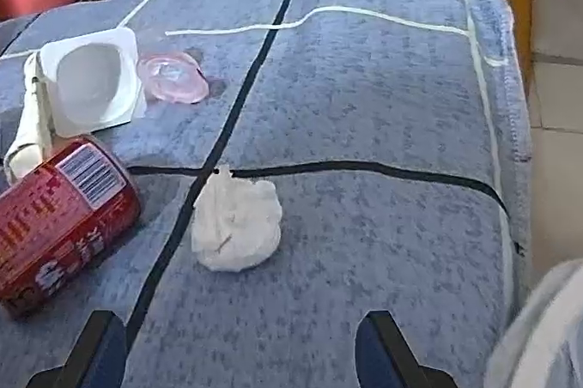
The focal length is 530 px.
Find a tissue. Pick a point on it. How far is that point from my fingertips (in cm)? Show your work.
Where the fingertips would meet: at (240, 338), depth ≈ 12.9 cm
Tissue: at (235, 227), depth ≈ 21.0 cm
Ahead = object depth - fingertip depth = 21.0 - 12.9 = 8.1 cm
Right of the fingertips ≈ -0.1 cm
Down from the fingertips ≈ -2.3 cm
Distance = sqrt(ahead^2 + right^2 + down^2) = sqrt(8.1^2 + (-0.1)^2 + (-2.3)^2) = 8.4 cm
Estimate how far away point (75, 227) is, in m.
0.226
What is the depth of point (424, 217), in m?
0.219
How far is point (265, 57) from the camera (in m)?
0.356
